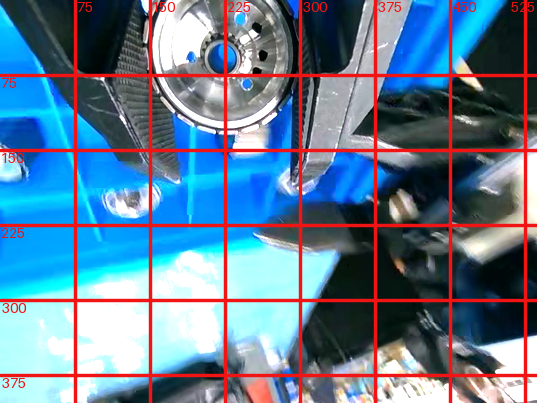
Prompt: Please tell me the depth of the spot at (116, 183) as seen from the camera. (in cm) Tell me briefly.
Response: That's 16.9 cm.

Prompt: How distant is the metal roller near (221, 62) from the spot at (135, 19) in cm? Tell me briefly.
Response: Straight line: 2.2 cm.

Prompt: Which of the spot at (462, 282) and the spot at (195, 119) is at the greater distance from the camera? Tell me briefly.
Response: Looks like the spot at (462, 282).

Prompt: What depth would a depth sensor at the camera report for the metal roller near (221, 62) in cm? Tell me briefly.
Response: The camera is 8.4 cm from the metal roller near (221, 62).

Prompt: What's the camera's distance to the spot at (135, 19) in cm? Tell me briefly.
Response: Roughly 7.0 cm.

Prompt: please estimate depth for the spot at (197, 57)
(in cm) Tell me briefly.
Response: About 8.3 cm.

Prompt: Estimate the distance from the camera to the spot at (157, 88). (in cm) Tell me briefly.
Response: That's 8.2 cm.

